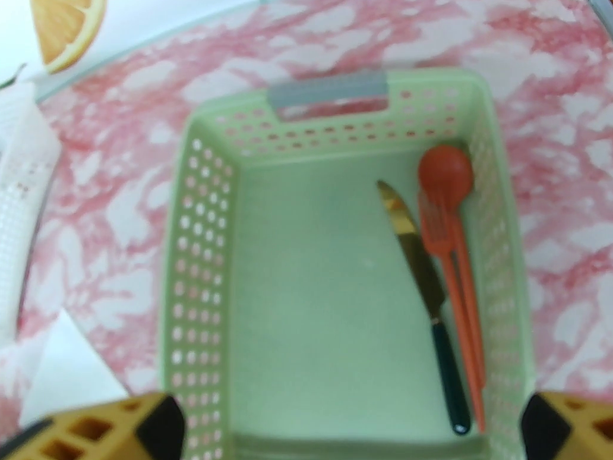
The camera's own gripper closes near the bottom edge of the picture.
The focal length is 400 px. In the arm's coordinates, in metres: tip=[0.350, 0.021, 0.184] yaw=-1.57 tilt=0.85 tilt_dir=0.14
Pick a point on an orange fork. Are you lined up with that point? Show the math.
Orange fork: pixel (439, 229)
Spot straight below the gripper: (399, 393)
Offset right in the picture ≈ 0.032 m
Offset up in the picture ≈ 0.115 m
Picture right, in the arm's axes = (cos(yaw), sin(yaw)) = (cos(-1.57), sin(-1.57)) = (0.001, -1.000)
Picture up, in the arm's axes = (-sin(yaw), cos(yaw)) = (1.000, 0.001)
Move = offset right × picture right + offset up × picture up = 0.032 × (0.001, -1.000) + 0.115 × (1.000, 0.001) = (0.115, -0.032) m
New position = tip + move = (0.350, 0.021) + (0.115, -0.032) = (0.465, -0.011) m
Distance to move = √(0.115² + (-0.032)²) = 0.119 m
Lined up (within 0.02 m)? 0.119 ≥ 0.02, so no
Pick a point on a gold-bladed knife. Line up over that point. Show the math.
Gold-bladed knife: pixel (422, 277)
Spot straight below the gripper: (399, 393)
Offset right in the picture ≈ 0.017 m
Offset up in the picture ≈ 0.081 m
Picture right, in the arm's axes = (cos(yaw), sin(yaw)) = (cos(-1.57), sin(-1.57)) = (0.001, -1.000)
Picture up, in the arm's axes = (-sin(yaw), cos(yaw)) = (1.000, 0.001)
Move = offset right × picture right + offset up × picture up = 0.017 × (0.001, -1.000) + 0.081 × (1.000, 0.001) = (0.081, -0.017) m
New position = tip + move = (0.350, 0.021) + (0.081, -0.017) = (0.431, 0.004) m
Distance to move = √(0.081² + (-0.017)²) = 0.083 m
Lined up to begin with (within 0.02 m)? 0.083 ≥ 0.02, so no
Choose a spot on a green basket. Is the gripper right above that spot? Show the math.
Green basket: pixel (198, 253)
Spot straight below the gripper: (399, 393)
Offset right in the picture ≈ -0.138 m
Offset up in the picture ≈ 0.095 m
Picture right, in the arm's axes = (cos(yaw), sin(yaw)) = (cos(-1.57), sin(-1.57)) = (0.001, -1.000)
Picture up, in the arm's axes = (-sin(yaw), cos(yaw)) = (1.000, 0.001)
Move = offset right × picture right + offset up × picture up = -0.138 × (0.001, -1.000) + 0.095 × (1.000, 0.001) = (0.095, 0.138) m
New position = tip + move = (0.350, 0.021) + (0.095, 0.138) = (0.445, 0.159) m
Distance to move = √(0.095² + 0.138²) = 0.168 m
Lined up (within 0.02 m)? 0.168 ≥ 0.02, so no
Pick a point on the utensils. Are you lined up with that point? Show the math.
Utensils: pixel (462, 313)
Spot straight below the gripper: (399, 393)
Offset right in the picture ≈ 0.044 m
Offset up in the picture ≈ 0.054 m
Picture right, in the arm's axes = (cos(yaw), sin(yaw)) = (cos(-1.57), sin(-1.57)) = (0.001, -1.000)
Picture up, in the arm's axes = (-sin(yaw), cos(yaw)) = (1.000, 0.001)
Move = offset right × picture right + offset up × picture up = 0.044 × (0.001, -1.000) + 0.054 × (1.000, 0.001) = (0.054, -0.044) m
New position = tip + move = (0.350, 0.021) + (0.054, -0.044) = (0.404, -0.023) m
Distance to move = √(0.054² + (-0.044)²) = 0.070 m
Lined up (within 0.02 m)? 0.070 ≥ 0.02, so no
